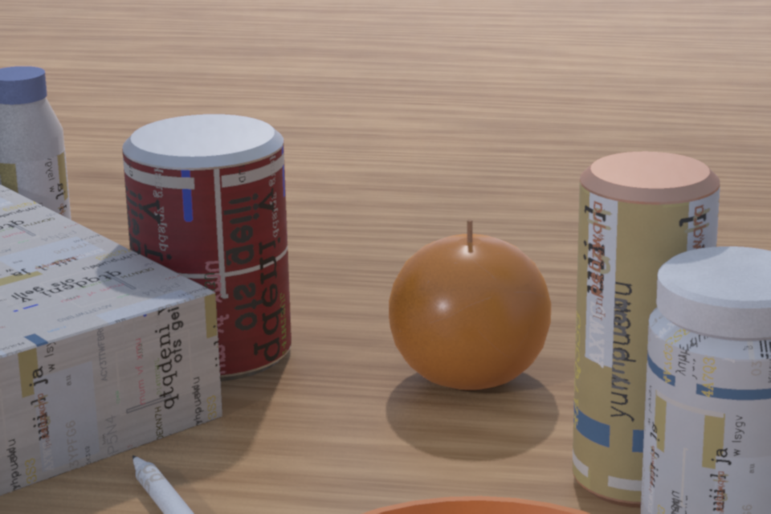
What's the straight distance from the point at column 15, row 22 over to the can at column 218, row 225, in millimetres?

The distance is about 788 millimetres.

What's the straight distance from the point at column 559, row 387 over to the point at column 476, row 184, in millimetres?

The distance is about 293 millimetres.

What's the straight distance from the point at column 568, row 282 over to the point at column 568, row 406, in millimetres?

The distance is about 149 millimetres.

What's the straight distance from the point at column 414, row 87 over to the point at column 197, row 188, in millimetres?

The distance is about 531 millimetres.

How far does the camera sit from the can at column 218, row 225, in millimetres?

It's 765 millimetres away.

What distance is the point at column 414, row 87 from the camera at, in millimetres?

About 1270 millimetres.

